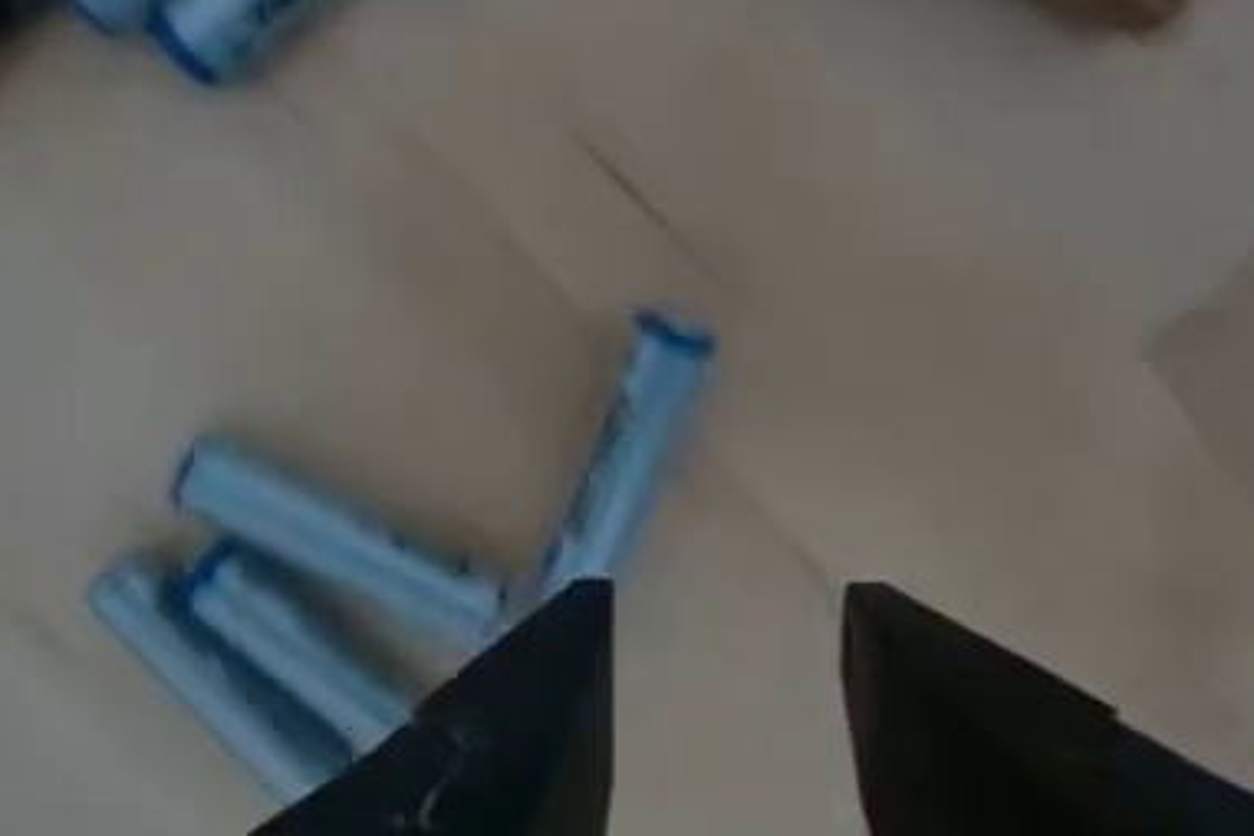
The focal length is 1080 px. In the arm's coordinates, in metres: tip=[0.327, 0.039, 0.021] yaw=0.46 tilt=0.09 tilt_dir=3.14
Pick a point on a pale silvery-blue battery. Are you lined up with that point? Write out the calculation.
Pale silvery-blue battery: pixel (669, 347)
Going straight down, the gripper lands at: (726, 512)
Error right in the picture ~ -0.007 m
Error up in the picture ~ 0.022 m
Picture right, in the arm's axes = (cos(yaw), sin(yaw)) = (cos(0.46), sin(0.46)) = (0.896, 0.444)
Picture up, in the arm's axes = (-sin(yaw), cos(yaw)) = (-0.444, 0.896)
Move = error right * picture right + error up * picture up = -0.007 * (0.896, 0.444) + 0.022 * (-0.444, 0.896) = (-0.016, 0.017) m
Goal = tip + move = (0.327, 0.039) + (-0.016, 0.017) = (0.311, 0.056) m
Distance to move = sqrt((-0.016)**2 + 0.017**2) = 0.023 m
Lined up (within 0.02 m)? 0.023 >= 0.02, so no
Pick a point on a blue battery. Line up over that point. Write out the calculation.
Blue battery: pixel (281, 742)
Going straight down, the gripper lands at: (726, 512)
Error right in the picture ~ -0.058 m
Error up in the picture ~ -0.031 m
Picture right, in the arm's axes = (cos(yaw), sin(yaw)) = (cos(0.46), sin(0.46)) = (0.896, 0.444)
Picture up, in the arm's axes = (-sin(yaw), cos(yaw)) = (-0.444, 0.896)
Move = error right * picture right + error up * picture up = -0.058 * (0.896, 0.444) + (-0.031) * (-0.444, 0.896) = (-0.038, -0.054) m
Goal = tip + move = (0.327, 0.039) + (-0.038, -0.054) = (0.289, -0.015) m
Distance to move = sqrt((-0.038)**2 + (-0.054)**2) = 0.066 m
Lined up before moving (within 0.02 m)? 0.066 >= 0.02, so no
